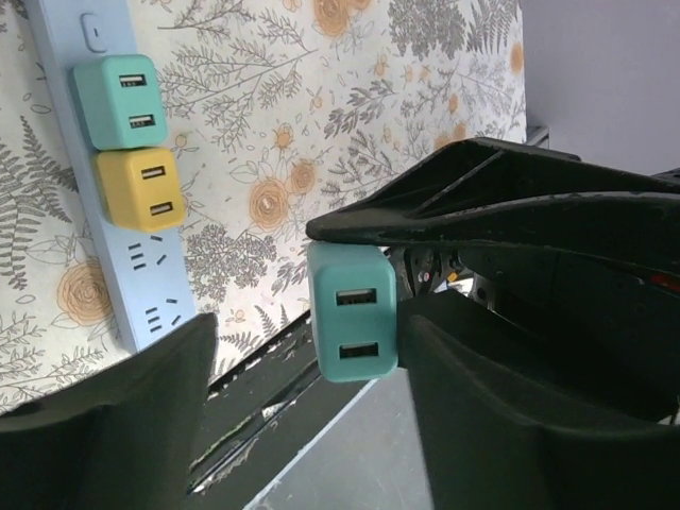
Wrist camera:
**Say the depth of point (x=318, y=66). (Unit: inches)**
14.9 inches

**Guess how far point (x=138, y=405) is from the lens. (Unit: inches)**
3.0 inches

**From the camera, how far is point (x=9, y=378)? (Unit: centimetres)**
24.6 centimetres

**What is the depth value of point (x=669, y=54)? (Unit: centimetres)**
60.9 centimetres

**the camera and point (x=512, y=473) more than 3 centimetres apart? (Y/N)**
Y

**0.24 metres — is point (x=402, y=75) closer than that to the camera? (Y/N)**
N

